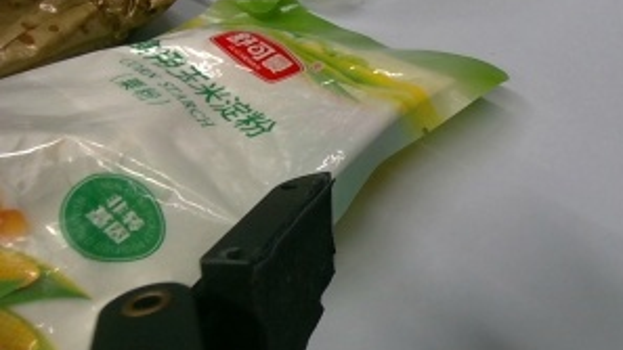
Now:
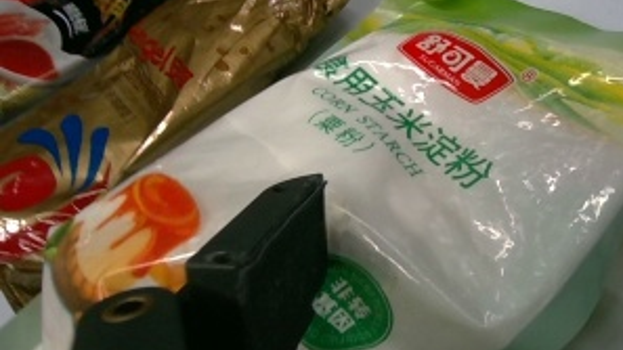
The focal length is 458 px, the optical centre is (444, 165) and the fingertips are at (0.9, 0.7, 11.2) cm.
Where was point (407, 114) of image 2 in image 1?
[210, 85]
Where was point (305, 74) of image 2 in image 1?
[117, 49]
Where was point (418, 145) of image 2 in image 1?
[214, 107]
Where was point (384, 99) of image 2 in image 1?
[191, 74]
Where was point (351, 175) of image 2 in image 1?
[142, 118]
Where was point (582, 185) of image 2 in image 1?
[338, 135]
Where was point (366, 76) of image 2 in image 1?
[176, 56]
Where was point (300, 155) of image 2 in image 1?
[95, 101]
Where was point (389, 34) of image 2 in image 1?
[205, 30]
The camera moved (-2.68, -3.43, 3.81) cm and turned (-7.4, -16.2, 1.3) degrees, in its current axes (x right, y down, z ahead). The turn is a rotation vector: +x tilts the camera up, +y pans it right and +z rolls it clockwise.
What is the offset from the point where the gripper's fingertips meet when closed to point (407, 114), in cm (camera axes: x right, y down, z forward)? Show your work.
In image 1: (210, 85)
Lens distortion: small
Without the rotation = (210, 85) rotated by (7.4, 16.2, -1.3) degrees = (350, 36)
Parallax in y = 36 − 114 = -78 px
Pixels from centre = 36 − 165 = -129 px
Depth = (focal length × move down − pixels from centre × move ahead) ÷ parallax = (458 × (-3.43) − (-129) × 3.81) ÷ (-78) = (-1570.94 − (-491.49)) ÷ (-78) = -1079.45 ÷ (-78) = 13.8 cm
Right of the camera = (x − centre x) × depth ÷ focal length = (407 − 444) × 13.8 ÷ 458 = -1.1 cm
Down from the camera = (y − centre y) × depth ÷ focal length = (114 − 165) × 13.8 ÷ 458 = -1.5 cm
From the fingertips = (right, down, depth) − fingertips = (-1.1, -1.5, 13.8) − (0.9, 0.7, 11.2) = (-2.0, -2.2, 2.6) cm
Would the fingertips close on that exact spot? no
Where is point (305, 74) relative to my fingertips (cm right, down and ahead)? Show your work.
In image 1: (117, 49)
Lens distortion: small
Without the rotation = (117, 49) rotated by (7.4, 16.2, -1.3) degrees = (273, 10)
Parallax in y = 10 − 74 = -64 px
Pixels from centre = 10 − 165 = -155 px
Depth = (focal length × move down − pixels from centre × move ahead) ÷ parallax = (458 × (-3.43) − (-155) × 3.81) ÷ (-64) = (-1570.94 − (-590.55)) ÷ (-64) = -980.39 ÷ (-64) = 15.3 cm
Right of the camera = (x − centre x) × depth ÷ focal length = (305 − 444) × 15.3 ÷ 458 = -4.6 cm
Down from the camera = (y − centre y) × depth ÷ focal length = (74 − 165) × 15.3 ÷ 458 = -3.0 cm
From the fingertips = (right, down, depth) − fingertips = (-4.6, -3.0, 15.3) − (0.9, 0.7, 11.2) = (-5.5, -3.7, 4.1) cm
Would the fingertips close on that exact spot? no
